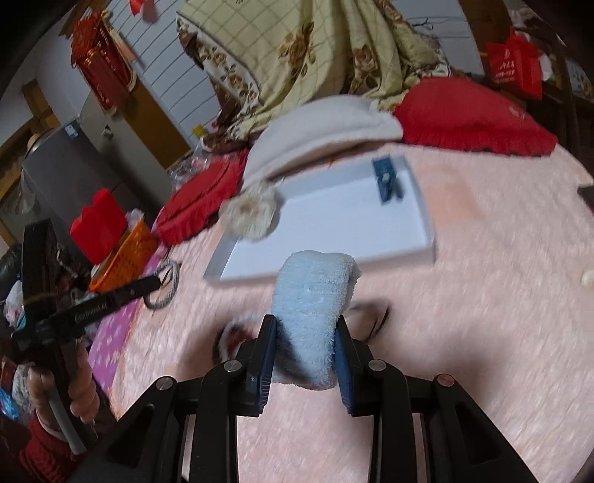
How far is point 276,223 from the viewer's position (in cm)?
39.9

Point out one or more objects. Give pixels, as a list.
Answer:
- fluffy light-blue band (312, 297)

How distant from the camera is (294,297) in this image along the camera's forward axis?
0.119 m

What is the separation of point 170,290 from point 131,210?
1.282 metres

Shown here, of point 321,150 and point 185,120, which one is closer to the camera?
point 321,150

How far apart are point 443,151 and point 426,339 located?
0.348m

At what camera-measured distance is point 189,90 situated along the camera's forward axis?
3.040ft

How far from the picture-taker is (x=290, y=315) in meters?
0.117

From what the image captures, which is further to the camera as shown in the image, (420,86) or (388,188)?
(420,86)

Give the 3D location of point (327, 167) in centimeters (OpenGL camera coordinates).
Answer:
(6.1, 20.9, -46.1)

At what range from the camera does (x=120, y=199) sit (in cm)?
116.7

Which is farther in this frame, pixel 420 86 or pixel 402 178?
pixel 420 86

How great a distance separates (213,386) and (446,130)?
1.641 feet

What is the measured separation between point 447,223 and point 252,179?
434mm

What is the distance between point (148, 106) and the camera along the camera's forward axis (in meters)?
0.959

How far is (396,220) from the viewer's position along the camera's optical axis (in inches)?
11.03

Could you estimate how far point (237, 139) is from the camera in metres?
0.887

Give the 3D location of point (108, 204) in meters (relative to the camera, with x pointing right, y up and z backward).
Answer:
(-0.608, 0.192, -0.524)
